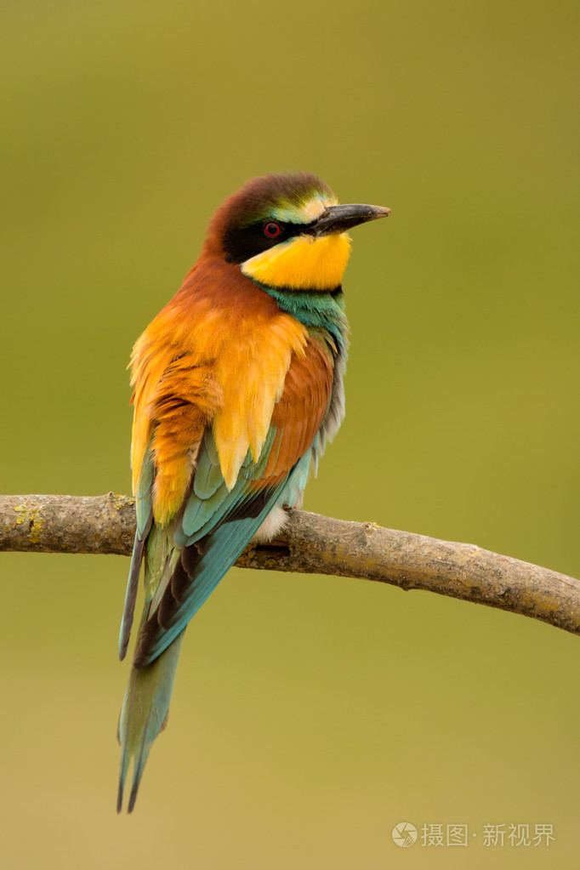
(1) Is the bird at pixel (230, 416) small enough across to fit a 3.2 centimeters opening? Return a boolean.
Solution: False
